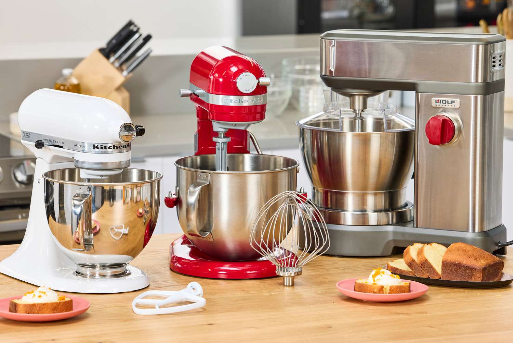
Find the depth of the stainless steel mixing bowl at pixel 228,199. Answer in a sentence.
From the viewpoint of this photo, the stainless steel mixing bowl at pixel 228,199 is 1.96 meters away.
What depth would a depth sensor at the camera report for the knife block? Answer in a sentence.
The camera's distance to the knife block comes out to 3.46 meters.
Give me the depth of the red kitchenaid stand mixer at pixel 221,134. Answer in a sentence.
The red kitchenaid stand mixer at pixel 221,134 appears at a camera distance of 2.03 meters.
Give me the depth of the pink plate at pixel 380,298. Answer in a sentence.
The camera sees the pink plate at pixel 380,298 at a depth of 1.87 meters.
How far off is the sliced bread loaf at pixel 470,264 from whoever took this picture? Answer in a sentence.
The sliced bread loaf at pixel 470,264 sits 1.94 meters from the camera.
How far away does the spot at 368,197 sit from the point where this was shot? Answer in a sentence.
Seen from the camera, the spot at 368,197 lies at a depth of 2.16 meters.
What's the depth to the spot at 104,275? Answer in a sentence.
In this image, the depth of the spot at 104,275 is roughly 1.95 meters.
What is the depth value of the spot at 257,113? Answer in a sentence.
The spot at 257,113 has a depth from the camera of 1.99 meters.
